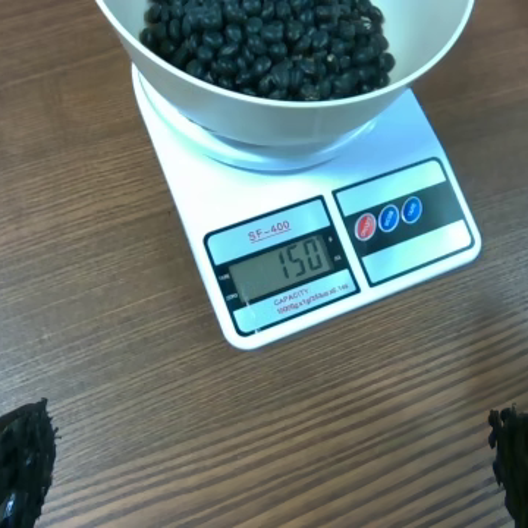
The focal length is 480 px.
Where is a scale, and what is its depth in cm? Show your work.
Pixel: (329, 225)
Opposite edges: (179, 215), (427, 120)
Span in the image = √((427 - 179)² + (215 - 120)²) = 266 px
Physical span ≈ 15.0 cm
Depth = focal length · physical span / span in the image = 480 · 15.0 / 266 = 27.1 cm
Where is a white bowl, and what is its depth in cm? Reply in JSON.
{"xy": [260, 122], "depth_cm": 18.7}
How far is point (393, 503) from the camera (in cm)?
23.8
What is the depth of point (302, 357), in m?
0.252
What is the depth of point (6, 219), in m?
0.254
